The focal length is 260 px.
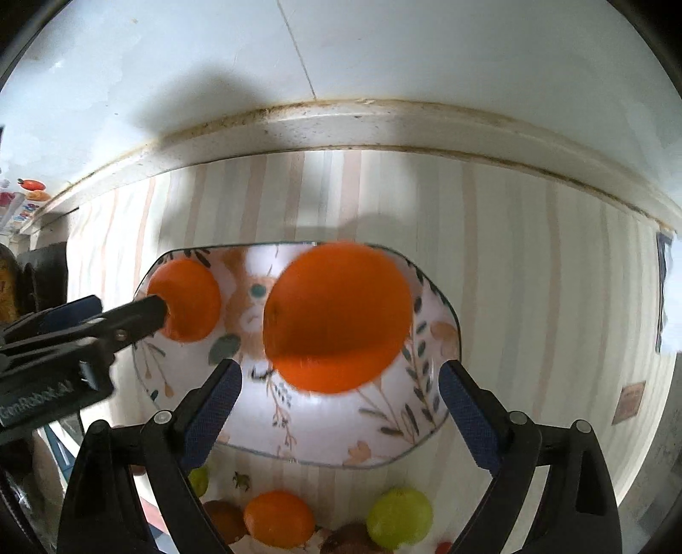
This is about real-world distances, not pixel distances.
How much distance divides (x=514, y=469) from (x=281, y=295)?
0.114 meters

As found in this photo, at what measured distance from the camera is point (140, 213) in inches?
8.85

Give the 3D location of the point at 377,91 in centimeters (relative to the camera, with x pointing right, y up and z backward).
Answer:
(2.6, 13.2, -13.8)

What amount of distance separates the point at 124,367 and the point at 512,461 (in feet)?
1.157

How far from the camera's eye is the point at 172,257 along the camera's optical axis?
184 mm

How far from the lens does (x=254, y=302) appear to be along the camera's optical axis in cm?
19.2

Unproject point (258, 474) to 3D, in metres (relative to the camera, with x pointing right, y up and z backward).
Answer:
(-0.077, -0.175, -0.197)

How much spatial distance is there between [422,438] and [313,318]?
4.64 inches

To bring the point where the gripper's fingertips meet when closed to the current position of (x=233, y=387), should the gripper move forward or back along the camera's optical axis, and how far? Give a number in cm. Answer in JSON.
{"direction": "back", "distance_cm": 3.1}

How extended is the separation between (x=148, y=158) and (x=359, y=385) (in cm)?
27.2

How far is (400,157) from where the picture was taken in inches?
7.32

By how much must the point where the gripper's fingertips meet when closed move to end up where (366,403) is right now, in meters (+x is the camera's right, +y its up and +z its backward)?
(0.019, -0.046, -0.048)

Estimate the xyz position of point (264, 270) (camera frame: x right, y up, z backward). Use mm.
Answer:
(-53, 14, -184)

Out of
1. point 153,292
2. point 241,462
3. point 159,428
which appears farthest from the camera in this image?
point 241,462

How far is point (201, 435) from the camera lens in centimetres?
6.8

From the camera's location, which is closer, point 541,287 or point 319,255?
point 319,255

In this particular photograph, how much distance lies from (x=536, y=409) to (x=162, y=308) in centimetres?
29.1

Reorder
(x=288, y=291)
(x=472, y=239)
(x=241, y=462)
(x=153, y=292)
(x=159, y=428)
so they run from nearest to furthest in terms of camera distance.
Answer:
(x=159, y=428) → (x=288, y=291) → (x=153, y=292) → (x=472, y=239) → (x=241, y=462)

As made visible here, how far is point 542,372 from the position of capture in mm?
165

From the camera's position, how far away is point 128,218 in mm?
228

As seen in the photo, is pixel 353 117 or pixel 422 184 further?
pixel 422 184

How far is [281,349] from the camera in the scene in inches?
4.68

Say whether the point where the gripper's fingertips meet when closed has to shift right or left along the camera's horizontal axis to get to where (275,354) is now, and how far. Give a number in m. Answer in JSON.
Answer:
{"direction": "left", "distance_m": 0.032}

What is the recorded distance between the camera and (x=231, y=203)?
20.6 cm

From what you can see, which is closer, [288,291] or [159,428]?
[159,428]

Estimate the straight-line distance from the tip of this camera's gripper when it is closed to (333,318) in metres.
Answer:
0.030
